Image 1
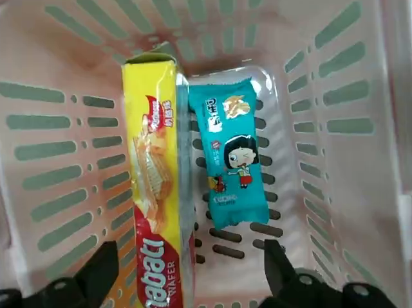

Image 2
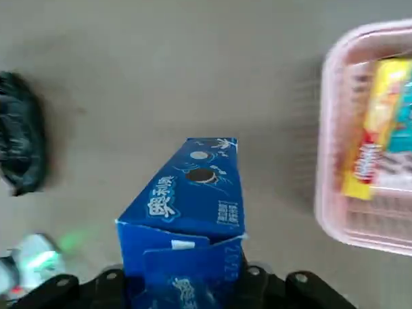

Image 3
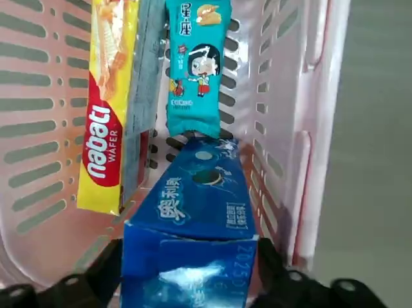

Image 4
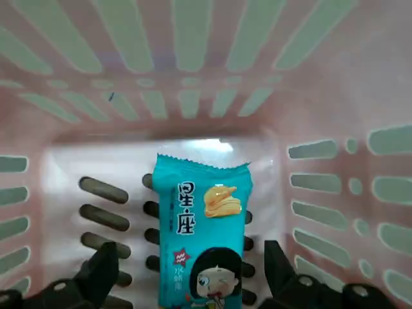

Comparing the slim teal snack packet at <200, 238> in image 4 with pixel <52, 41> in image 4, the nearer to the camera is pixel <52, 41> in image 4.
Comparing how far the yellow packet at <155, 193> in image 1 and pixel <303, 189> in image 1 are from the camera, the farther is pixel <303, 189> in image 1.
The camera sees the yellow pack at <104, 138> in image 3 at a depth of 18.0 cm.
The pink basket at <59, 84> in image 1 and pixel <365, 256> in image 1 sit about 21.2 cm from each other.
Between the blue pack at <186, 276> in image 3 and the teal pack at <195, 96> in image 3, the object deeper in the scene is the teal pack.
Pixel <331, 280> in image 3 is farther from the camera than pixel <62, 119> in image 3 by 9.2 cm.
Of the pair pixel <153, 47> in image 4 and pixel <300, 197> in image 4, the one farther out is pixel <300, 197> in image 4.
